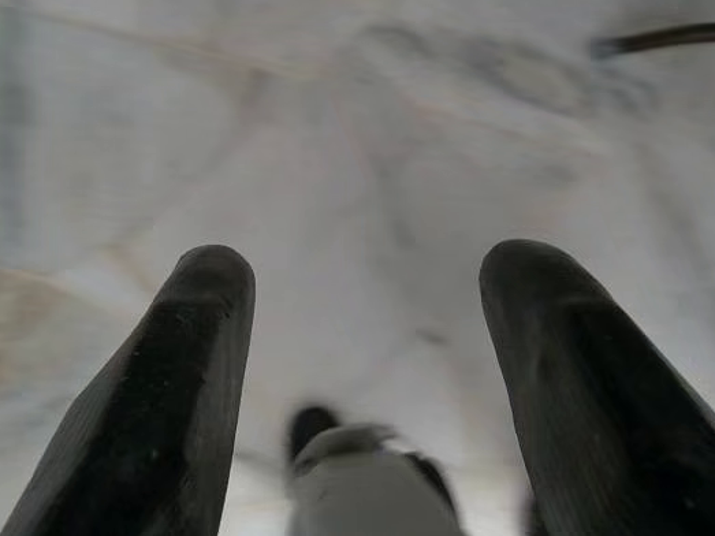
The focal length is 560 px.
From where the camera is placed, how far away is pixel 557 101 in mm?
717

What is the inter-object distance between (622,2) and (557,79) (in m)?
0.163

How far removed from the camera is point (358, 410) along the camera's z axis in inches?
25.00

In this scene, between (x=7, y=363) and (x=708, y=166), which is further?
(x=708, y=166)

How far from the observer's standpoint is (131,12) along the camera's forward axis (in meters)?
0.708

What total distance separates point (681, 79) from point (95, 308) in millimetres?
802

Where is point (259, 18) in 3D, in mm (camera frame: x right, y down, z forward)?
(-130, -328, 712)

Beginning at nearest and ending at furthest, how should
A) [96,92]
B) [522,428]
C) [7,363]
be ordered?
[522,428] → [7,363] → [96,92]

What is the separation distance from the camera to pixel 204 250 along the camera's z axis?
98 millimetres

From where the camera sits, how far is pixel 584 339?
0.069 meters

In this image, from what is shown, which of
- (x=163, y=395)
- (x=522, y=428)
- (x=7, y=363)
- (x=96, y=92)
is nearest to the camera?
(x=163, y=395)

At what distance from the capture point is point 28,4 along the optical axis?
0.700 metres

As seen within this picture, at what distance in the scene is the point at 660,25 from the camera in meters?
0.766

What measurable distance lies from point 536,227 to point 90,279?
20.59 inches

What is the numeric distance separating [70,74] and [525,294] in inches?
30.09

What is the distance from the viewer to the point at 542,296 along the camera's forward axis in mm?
82

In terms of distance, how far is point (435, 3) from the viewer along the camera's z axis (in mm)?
726

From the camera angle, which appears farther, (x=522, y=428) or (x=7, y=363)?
(x=7, y=363)

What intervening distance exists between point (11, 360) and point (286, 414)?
30.9 centimetres

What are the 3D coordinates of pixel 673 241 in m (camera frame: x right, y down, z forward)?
(0.399, -0.034, 0.719)

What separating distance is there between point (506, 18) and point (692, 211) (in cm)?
34.7

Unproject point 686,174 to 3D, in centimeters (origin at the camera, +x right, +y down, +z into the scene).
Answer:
(42.7, -12.2, 73.5)

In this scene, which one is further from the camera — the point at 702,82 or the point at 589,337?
the point at 702,82
